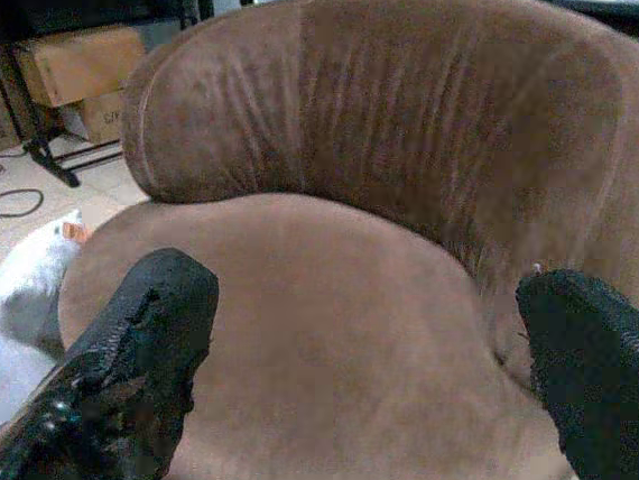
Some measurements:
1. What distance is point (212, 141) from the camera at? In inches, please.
around 31.9 inches
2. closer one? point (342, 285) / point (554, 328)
point (554, 328)
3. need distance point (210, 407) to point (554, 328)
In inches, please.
around 17.2 inches
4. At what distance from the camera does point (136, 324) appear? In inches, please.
around 2.8 inches
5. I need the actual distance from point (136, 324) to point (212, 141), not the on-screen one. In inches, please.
around 30.7 inches
